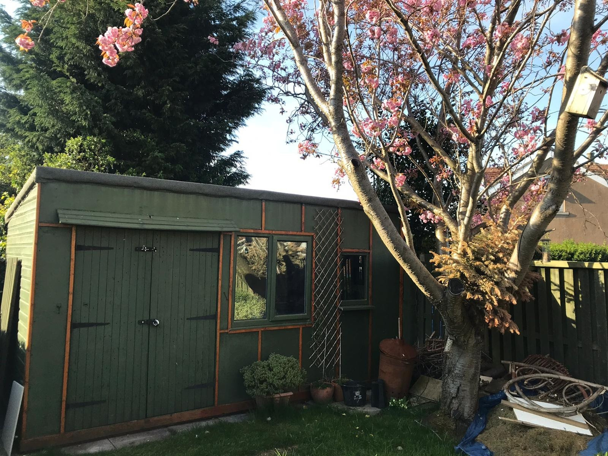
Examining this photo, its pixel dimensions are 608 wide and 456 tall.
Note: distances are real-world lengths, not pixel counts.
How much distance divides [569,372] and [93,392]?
17.9 feet

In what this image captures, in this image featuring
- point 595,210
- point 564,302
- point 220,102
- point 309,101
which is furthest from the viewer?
point 595,210

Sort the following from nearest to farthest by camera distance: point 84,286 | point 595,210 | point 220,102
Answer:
point 84,286
point 220,102
point 595,210

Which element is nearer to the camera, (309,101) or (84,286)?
(84,286)

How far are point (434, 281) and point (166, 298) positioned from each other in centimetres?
306

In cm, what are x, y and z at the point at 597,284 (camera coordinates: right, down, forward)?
(341, 66, 499)

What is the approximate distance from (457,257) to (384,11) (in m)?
3.27

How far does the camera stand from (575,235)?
47.5ft

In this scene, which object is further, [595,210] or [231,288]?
[595,210]

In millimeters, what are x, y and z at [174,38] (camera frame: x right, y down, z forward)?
(-3387, -4975, 11242)

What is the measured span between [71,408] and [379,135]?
4400 mm

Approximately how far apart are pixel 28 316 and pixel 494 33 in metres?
6.31

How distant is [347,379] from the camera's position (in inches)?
243

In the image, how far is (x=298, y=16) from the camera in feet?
22.9

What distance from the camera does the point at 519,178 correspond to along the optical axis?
6.14 metres

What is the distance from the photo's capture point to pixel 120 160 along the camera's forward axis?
401 inches

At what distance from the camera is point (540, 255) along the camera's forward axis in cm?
744

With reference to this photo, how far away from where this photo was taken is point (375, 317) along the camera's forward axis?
681 cm

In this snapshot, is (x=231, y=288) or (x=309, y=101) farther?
(x=309, y=101)

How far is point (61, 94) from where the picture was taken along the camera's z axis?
10031 millimetres

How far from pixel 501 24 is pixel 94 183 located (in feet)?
16.1

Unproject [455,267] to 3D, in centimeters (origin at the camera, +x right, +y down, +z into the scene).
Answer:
(164, 42, 462)

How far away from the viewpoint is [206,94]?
11.8 meters
